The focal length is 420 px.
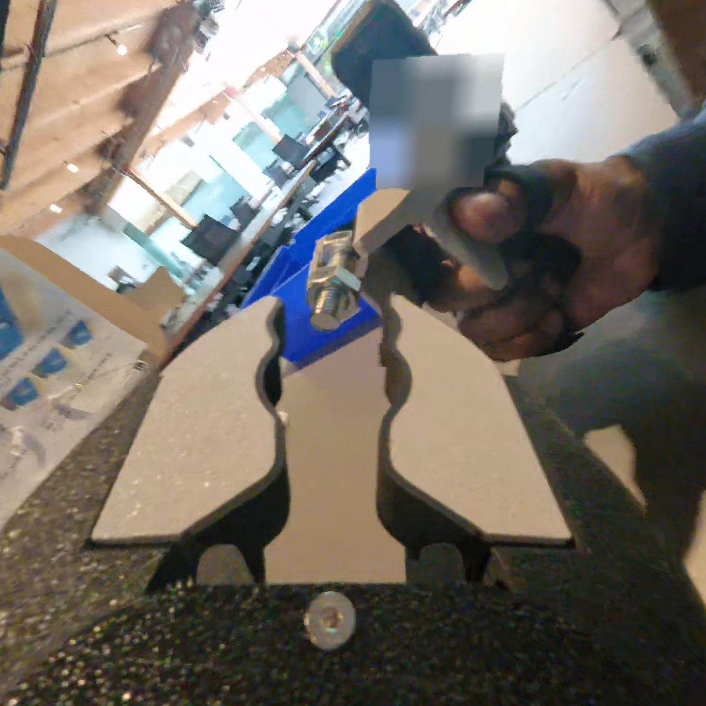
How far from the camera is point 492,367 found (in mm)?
97

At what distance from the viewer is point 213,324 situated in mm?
2216

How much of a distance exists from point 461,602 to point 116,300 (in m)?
0.575

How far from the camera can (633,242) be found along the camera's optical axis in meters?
0.208

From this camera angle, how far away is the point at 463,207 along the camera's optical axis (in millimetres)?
154

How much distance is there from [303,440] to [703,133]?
1.204ft

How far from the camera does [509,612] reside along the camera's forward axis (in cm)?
5.2

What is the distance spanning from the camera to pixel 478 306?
0.211 m

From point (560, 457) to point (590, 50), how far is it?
707mm

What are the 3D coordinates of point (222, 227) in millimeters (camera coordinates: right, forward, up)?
(-1109, 3435, 1068)

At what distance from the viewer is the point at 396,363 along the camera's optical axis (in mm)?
98

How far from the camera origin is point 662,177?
203 mm

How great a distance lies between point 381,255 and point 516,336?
0.081m

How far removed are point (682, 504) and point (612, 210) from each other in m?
0.130

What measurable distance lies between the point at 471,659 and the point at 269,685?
0.87 inches

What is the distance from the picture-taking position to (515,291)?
20.3 centimetres

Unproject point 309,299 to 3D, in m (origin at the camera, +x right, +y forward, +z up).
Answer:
(-0.015, 0.141, 0.019)

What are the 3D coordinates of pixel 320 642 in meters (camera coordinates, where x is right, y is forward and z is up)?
(-0.004, 0.050, -0.034)
